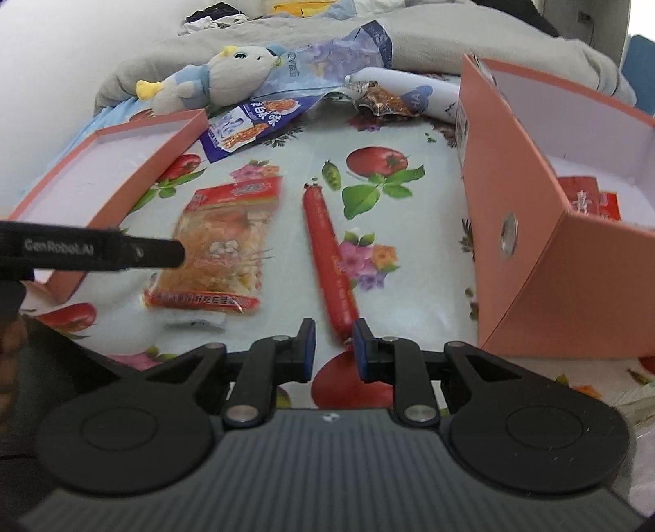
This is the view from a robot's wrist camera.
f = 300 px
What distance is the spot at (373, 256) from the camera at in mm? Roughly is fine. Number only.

235

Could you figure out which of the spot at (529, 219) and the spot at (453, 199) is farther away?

spot at (453, 199)

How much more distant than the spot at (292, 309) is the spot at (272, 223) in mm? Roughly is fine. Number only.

60

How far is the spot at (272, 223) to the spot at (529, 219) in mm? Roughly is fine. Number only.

209

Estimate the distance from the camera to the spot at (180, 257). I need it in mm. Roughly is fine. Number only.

174

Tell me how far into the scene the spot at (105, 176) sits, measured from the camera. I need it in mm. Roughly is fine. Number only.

365

